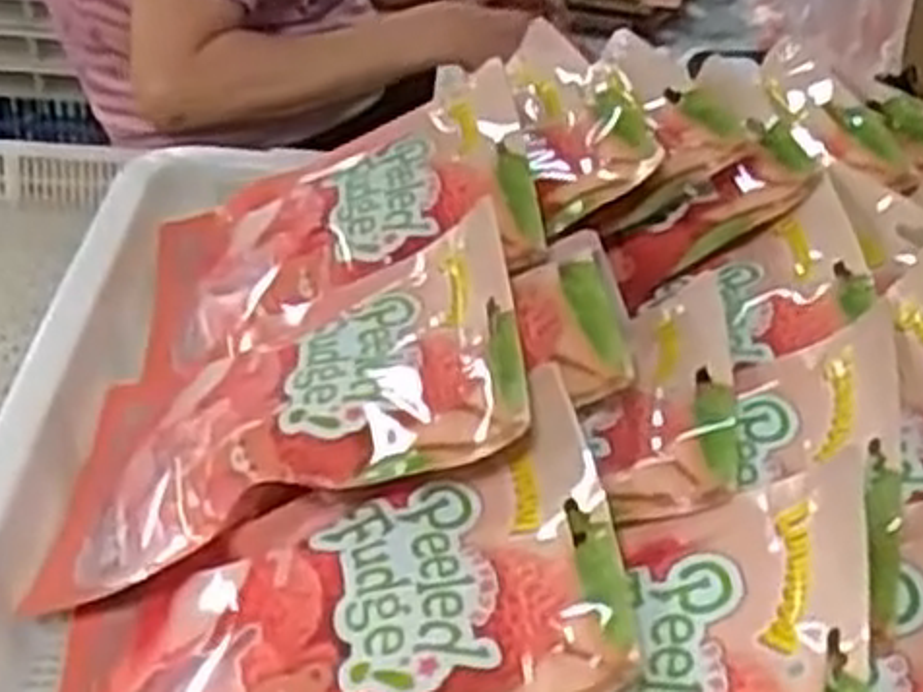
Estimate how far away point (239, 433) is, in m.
0.547
